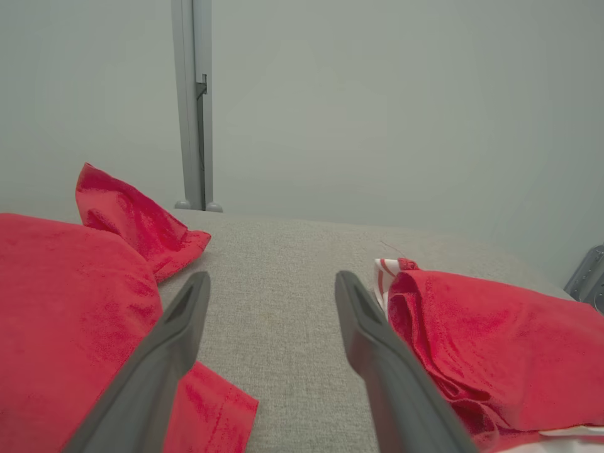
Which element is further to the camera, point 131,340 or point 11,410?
point 131,340

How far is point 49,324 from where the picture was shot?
0.138 meters

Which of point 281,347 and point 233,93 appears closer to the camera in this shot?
point 281,347

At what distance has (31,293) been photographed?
0.485 ft

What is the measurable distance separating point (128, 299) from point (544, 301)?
28.8 cm

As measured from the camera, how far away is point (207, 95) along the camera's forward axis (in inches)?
24.10

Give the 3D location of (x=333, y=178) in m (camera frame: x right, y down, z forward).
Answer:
(0.066, -0.103, 0.705)

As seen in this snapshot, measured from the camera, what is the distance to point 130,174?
2.183 ft

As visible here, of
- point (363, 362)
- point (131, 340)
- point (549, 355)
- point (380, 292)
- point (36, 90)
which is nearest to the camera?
point (363, 362)

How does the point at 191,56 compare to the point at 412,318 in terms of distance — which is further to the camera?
the point at 191,56

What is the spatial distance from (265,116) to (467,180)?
0.458m

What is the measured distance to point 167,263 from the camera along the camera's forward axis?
0.233 m

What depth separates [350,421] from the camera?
0.160 metres

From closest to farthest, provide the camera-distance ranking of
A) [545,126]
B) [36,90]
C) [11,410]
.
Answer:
[11,410] → [36,90] → [545,126]

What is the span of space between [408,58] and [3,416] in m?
0.706

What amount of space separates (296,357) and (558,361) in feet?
0.498

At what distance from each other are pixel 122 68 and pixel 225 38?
0.674ft

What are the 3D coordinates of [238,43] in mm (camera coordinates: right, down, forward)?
(-117, -332, 577)

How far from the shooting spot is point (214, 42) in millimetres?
574

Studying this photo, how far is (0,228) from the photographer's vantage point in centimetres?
16.5

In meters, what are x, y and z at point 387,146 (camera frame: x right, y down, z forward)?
(0.174, -0.164, 0.681)

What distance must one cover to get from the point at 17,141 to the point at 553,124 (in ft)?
3.671

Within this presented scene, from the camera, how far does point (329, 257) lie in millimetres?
314
